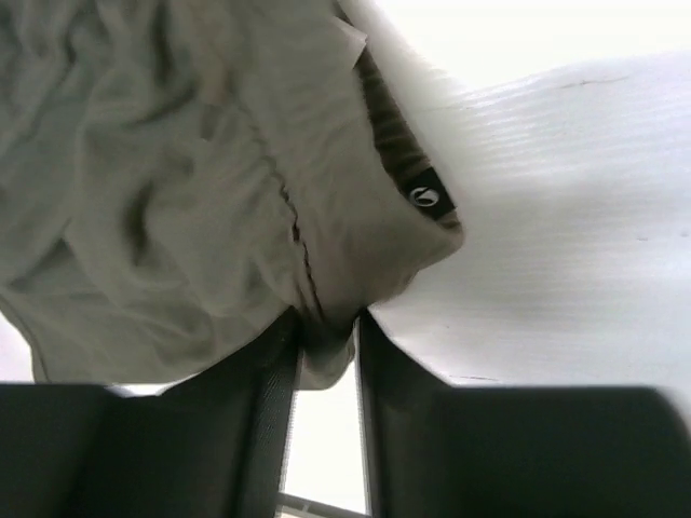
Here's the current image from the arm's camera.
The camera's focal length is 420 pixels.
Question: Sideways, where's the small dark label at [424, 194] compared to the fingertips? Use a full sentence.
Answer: The left/right gap between the gripper fingers and the small dark label at [424, 194] measures 3.5 centimetres right.

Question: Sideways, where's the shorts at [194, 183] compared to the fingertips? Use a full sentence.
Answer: The left/right gap between the gripper fingers and the shorts at [194, 183] measures 6.2 centimetres left.

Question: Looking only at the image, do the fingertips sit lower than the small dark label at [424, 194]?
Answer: Yes.

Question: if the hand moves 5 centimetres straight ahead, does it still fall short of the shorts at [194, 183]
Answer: Yes

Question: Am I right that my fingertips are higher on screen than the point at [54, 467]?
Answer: Yes.

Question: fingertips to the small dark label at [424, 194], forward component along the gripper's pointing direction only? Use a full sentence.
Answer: Along the gripper's pointing direction, the small dark label at [424, 194] lies ahead of the fingertips by 3.8 centimetres.

